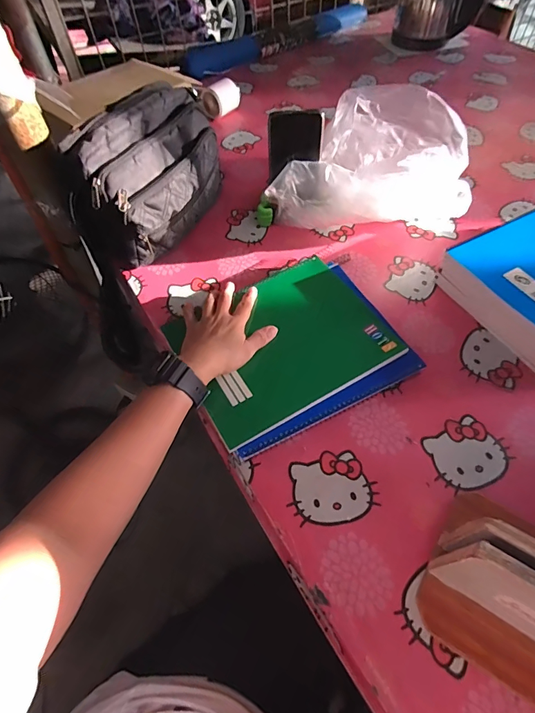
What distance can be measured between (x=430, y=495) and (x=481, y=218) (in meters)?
0.479

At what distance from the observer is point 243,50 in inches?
40.13

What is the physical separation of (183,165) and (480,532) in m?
0.562

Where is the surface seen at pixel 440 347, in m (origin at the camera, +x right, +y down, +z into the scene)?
(0.223, -0.011, 0.499)

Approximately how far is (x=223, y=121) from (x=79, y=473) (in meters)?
0.820

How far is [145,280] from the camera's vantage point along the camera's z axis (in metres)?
0.583

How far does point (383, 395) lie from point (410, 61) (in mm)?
1011

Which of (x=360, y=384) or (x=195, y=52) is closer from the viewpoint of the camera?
(x=360, y=384)

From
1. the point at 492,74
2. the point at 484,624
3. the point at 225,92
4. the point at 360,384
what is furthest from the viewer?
the point at 492,74

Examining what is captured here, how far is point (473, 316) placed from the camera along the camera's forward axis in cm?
52.7

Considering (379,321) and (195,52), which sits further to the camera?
(195,52)

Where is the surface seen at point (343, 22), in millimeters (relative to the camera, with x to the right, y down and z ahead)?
(214, -947, 1099)

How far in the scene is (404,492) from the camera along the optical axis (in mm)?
402

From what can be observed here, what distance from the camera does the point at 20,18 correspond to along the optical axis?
832mm

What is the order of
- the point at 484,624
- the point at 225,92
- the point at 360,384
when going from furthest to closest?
the point at 225,92 → the point at 360,384 → the point at 484,624

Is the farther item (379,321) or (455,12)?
(455,12)

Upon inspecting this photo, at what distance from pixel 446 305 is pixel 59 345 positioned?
3.733ft

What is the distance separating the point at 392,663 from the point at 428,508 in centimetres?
13.6

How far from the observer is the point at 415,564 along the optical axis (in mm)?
366

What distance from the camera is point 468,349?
1.628ft

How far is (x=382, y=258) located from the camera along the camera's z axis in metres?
0.593

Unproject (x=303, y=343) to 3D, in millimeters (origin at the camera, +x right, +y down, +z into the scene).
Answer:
(46, -17, 505)

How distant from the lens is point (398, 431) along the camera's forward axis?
441mm
